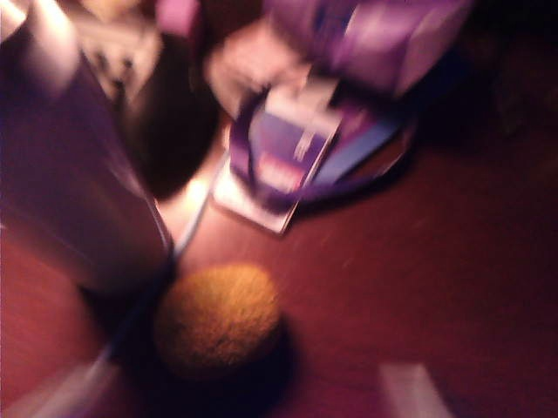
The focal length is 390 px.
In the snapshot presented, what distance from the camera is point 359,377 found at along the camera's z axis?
24.4cm

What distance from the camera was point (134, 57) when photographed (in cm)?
27.1

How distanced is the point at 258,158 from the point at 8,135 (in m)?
0.19

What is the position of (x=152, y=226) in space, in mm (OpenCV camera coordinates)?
(-76, 10, 226)

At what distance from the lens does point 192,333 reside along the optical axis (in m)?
0.20

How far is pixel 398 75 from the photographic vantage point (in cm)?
29.2

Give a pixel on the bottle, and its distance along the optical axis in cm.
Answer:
(61, 157), 13.3 cm

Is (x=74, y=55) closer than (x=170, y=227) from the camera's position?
Yes

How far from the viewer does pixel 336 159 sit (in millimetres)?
302

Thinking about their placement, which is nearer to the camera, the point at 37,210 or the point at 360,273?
the point at 37,210

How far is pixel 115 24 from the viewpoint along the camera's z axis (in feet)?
0.96

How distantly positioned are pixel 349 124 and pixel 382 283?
5.02 inches

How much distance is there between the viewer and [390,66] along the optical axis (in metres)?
0.29

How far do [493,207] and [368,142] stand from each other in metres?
0.11

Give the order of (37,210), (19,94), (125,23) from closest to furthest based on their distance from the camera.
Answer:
(19,94)
(37,210)
(125,23)

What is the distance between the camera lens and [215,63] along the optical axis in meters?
0.33

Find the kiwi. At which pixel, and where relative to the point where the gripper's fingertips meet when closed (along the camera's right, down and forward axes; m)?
(219, 318), offset (-0.025, 0.018, 0.109)

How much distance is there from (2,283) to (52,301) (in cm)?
3.5

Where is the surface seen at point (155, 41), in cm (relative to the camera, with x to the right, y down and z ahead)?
(-9.3, -12.1, 28.4)
